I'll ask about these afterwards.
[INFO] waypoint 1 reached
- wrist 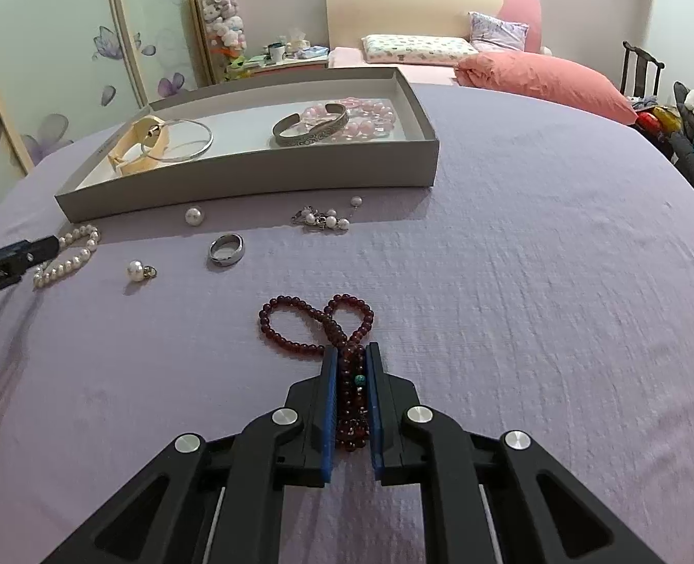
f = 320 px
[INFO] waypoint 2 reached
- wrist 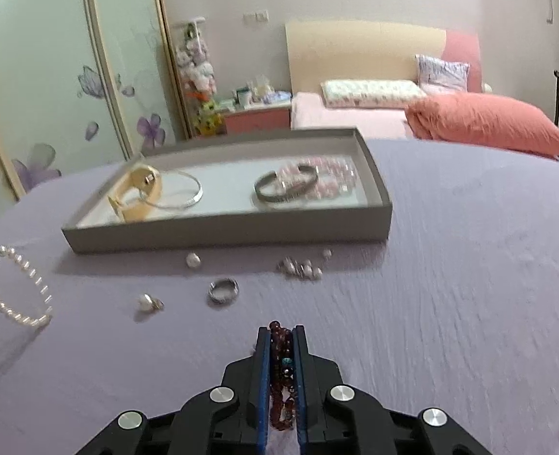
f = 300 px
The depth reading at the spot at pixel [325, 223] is 0.23 metres.
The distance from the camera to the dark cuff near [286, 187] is 0.31 metres.
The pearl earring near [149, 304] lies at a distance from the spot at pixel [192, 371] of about 0.07 metres.
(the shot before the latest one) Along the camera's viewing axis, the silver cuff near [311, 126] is 0.25 metres out.
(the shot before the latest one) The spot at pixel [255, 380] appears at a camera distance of 0.13 metres.
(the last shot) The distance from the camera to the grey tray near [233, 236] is 0.25 metres.
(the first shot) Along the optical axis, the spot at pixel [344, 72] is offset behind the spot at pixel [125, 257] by 0.13 metres.
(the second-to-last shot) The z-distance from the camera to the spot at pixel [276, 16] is 1.52 metres.
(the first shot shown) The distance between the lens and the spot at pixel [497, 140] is 0.25 metres.
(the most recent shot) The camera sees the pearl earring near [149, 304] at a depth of 0.20 metres.
